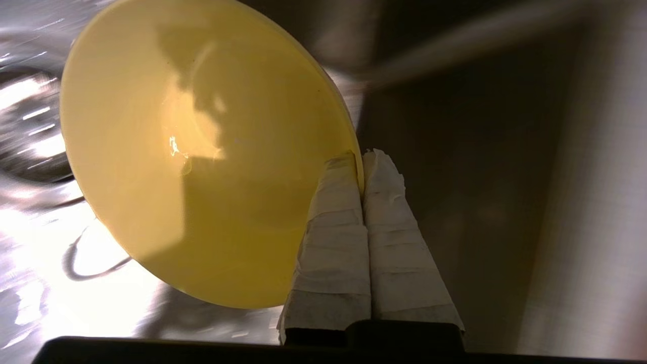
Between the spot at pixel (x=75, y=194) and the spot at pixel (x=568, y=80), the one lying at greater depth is the spot at pixel (x=75, y=194).
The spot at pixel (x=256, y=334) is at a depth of 12 inches.
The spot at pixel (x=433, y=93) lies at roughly 9 inches from the camera.
